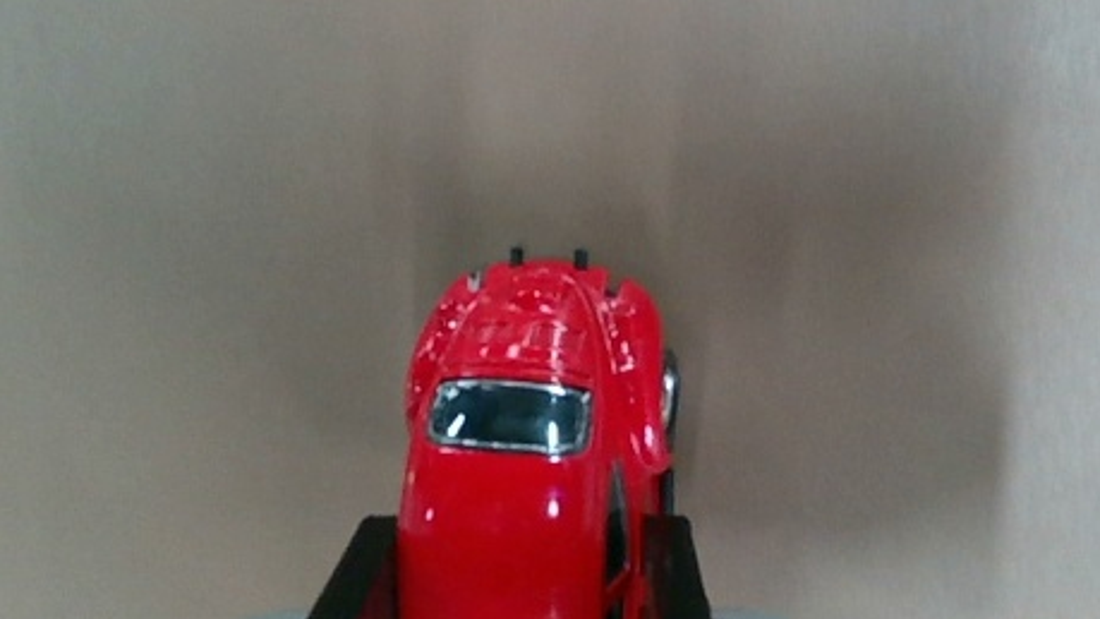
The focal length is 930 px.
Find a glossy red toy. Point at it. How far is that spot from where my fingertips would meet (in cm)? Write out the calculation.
Where the fingertips would meet: at (521, 565), depth ~ 16.4 cm
Glossy red toy: at (542, 382), depth ~ 13.7 cm
Ahead = object depth - fingertip depth = 13.7 - 16.4 = -2.7 cm
Right of the fingertips ~ 0.5 cm
Down from the fingertips ~ -3.7 cm
Total distance = sqrt(ahead**2 + right**2 + down**2) = sqrt((-2.7)**2 + 0.5**2 + (-3.7)**2) = 4.6 cm
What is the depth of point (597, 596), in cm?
13.7
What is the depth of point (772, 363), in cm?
16.3
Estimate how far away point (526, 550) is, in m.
0.135
